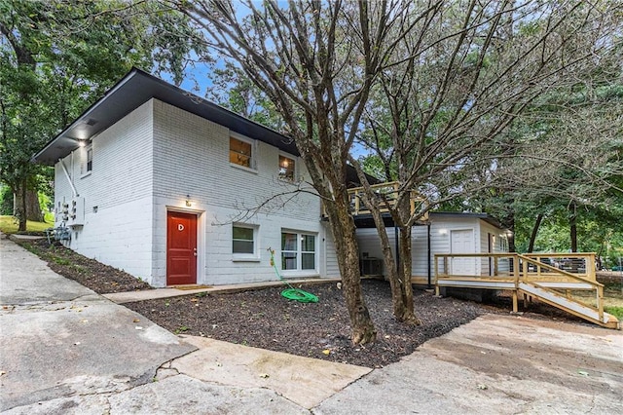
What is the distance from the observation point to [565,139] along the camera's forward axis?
5.70 meters

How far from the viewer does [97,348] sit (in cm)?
392

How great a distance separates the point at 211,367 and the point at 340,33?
563 centimetres

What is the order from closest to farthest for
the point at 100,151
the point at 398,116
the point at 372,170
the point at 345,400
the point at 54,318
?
the point at 345,400 → the point at 54,318 → the point at 398,116 → the point at 100,151 → the point at 372,170

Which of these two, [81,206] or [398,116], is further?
[81,206]

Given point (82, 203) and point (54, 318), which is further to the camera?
point (82, 203)

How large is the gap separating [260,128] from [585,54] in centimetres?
728

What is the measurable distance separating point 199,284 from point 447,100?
23.8 feet

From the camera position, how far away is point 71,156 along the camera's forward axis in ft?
37.7

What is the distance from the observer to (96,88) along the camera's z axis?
1435 centimetres

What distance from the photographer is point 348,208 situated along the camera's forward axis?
4859mm

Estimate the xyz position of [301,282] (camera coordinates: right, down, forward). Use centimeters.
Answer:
(-32, 236, 1048)

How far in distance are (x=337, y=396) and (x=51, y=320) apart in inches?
161

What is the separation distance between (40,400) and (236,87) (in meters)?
11.4

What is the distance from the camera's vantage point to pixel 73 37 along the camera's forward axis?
32.8ft

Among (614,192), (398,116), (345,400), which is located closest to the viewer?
(345,400)

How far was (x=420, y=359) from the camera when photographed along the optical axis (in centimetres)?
454

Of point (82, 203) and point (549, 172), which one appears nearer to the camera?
point (549, 172)

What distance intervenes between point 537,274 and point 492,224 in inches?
214

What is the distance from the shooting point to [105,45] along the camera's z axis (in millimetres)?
12508

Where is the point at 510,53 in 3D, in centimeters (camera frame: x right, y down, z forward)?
(349, -270, 586)

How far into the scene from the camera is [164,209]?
793 centimetres

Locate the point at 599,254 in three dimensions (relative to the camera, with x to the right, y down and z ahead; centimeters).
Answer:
(2335, 383, 2716)
